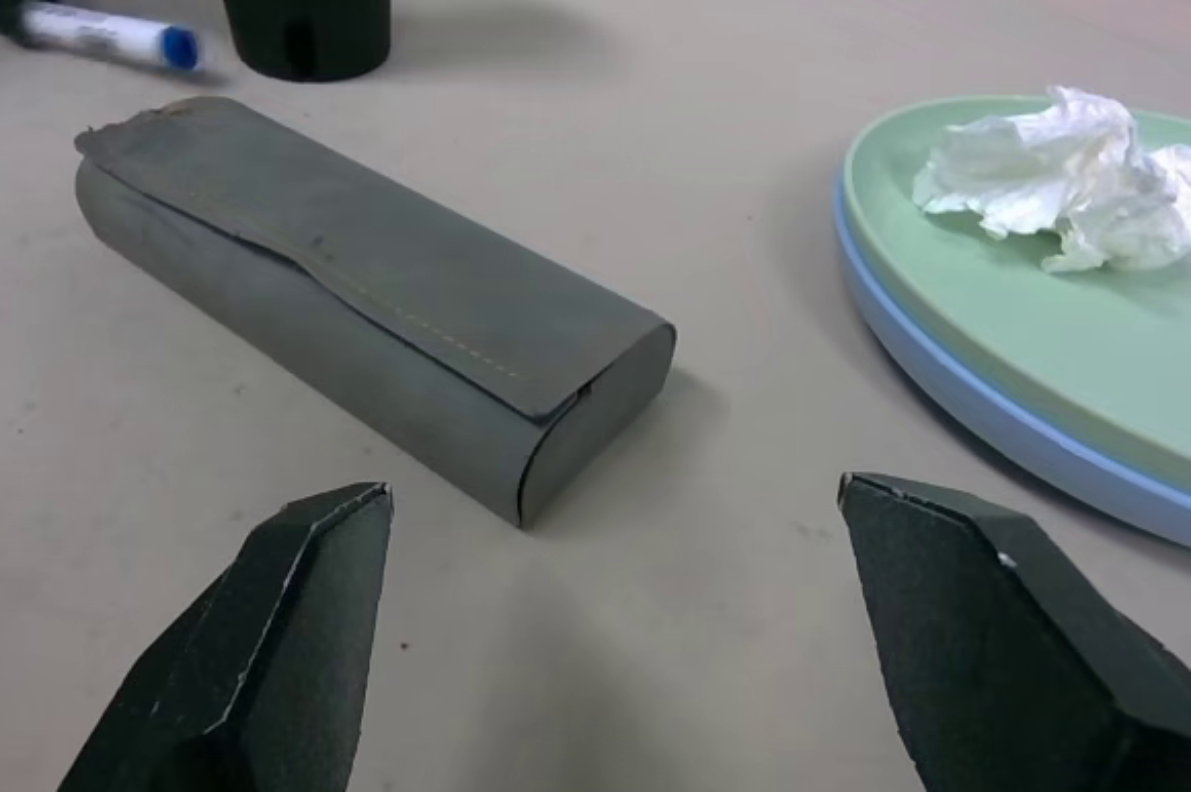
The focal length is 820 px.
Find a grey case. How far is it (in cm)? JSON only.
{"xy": [495, 362], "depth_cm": 15.7}
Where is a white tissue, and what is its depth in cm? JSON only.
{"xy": [1064, 171], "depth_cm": 21.1}
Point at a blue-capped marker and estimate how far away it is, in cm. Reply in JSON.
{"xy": [138, 42], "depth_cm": 27.6}
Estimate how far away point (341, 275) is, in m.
0.173
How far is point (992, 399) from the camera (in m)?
0.168
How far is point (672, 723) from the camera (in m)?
0.141
